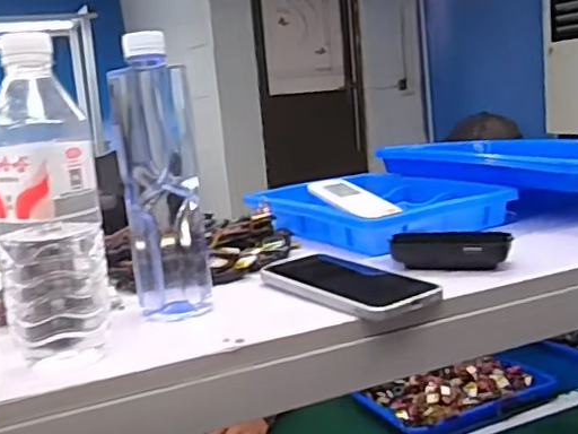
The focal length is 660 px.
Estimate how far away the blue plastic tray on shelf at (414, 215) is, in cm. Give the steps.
Edges: (246, 205), (515, 189)
Actual span ≈ 33.9 cm
Span in pixels = sqrt((515 - 246)^2 + (205 - 189)^2) = 269 px
Distance = focal length * actual span / span in pixels = 660 * 33.9 / 269 = 83.2 cm
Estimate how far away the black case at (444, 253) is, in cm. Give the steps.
Edges: (389, 251), (509, 251)
Actual span ≈ 11.1 cm
Span in pixels = 509 - 389 = 120 px
Distance = focal length * actual span / span in pixels = 660 * 11.1 / 120 = 61.0 cm
